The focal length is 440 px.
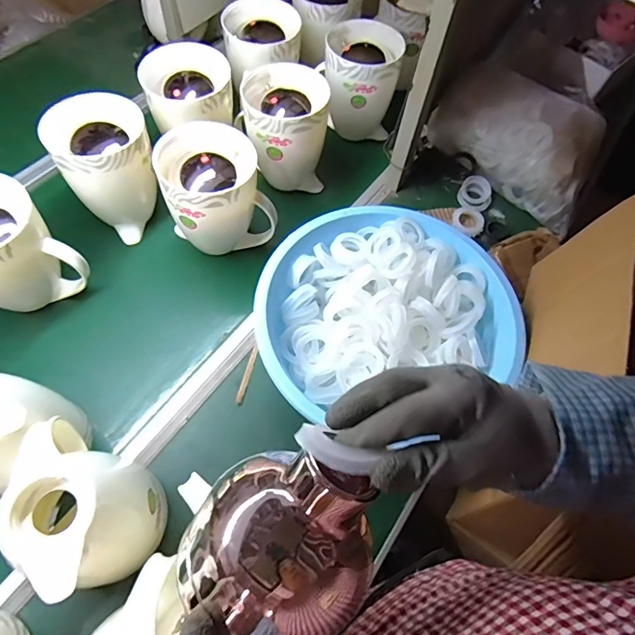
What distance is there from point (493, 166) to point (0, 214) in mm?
867

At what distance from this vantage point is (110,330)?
2.484 feet

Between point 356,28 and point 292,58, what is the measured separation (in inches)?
5.54

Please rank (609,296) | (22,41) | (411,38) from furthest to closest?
(22,41), (411,38), (609,296)

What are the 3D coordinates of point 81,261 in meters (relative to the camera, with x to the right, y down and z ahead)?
(-0.366, -0.086, 0.685)

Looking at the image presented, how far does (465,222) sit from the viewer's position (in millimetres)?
901

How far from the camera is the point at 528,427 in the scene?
27.1 cm

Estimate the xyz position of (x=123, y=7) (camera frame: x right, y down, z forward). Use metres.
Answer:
(-0.496, -0.795, 1.132)

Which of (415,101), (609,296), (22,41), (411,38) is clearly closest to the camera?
(609,296)

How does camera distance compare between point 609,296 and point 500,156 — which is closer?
point 609,296

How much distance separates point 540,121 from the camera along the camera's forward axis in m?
0.839

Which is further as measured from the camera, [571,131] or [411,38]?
[411,38]

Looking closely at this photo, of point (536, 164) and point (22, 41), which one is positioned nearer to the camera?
point (536, 164)

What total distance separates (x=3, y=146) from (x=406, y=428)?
101.8 centimetres

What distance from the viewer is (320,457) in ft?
0.884

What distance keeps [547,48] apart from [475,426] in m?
1.138

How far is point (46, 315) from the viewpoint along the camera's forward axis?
2.414 feet

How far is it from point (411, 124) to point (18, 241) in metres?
0.644

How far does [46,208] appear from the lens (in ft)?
2.360

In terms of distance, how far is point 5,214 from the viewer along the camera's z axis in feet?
2.086

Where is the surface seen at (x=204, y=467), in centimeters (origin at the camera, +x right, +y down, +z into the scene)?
(-16.0, 21.2, 62.5)

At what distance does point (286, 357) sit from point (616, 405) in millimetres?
447

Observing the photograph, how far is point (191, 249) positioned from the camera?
81.5 cm
